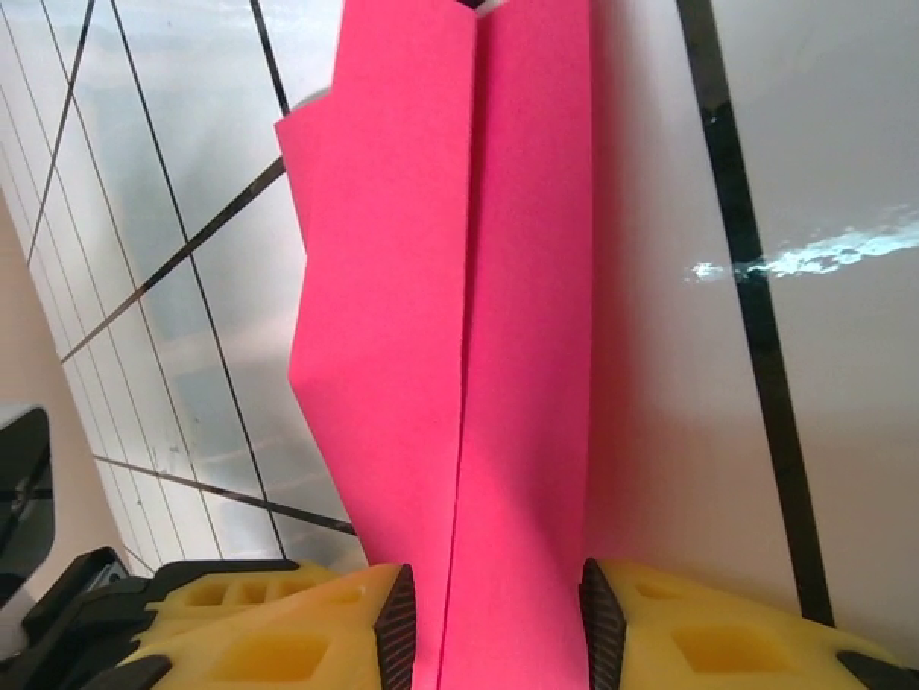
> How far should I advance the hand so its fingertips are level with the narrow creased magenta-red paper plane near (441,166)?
3.4 centimetres
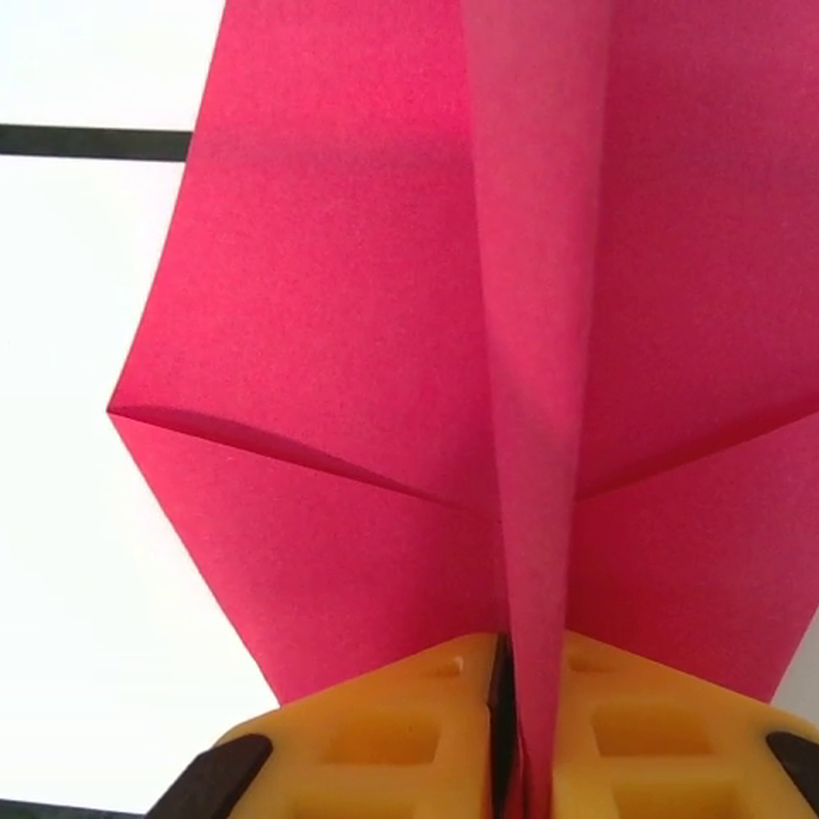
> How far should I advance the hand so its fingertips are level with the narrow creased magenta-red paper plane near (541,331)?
1.6 centimetres
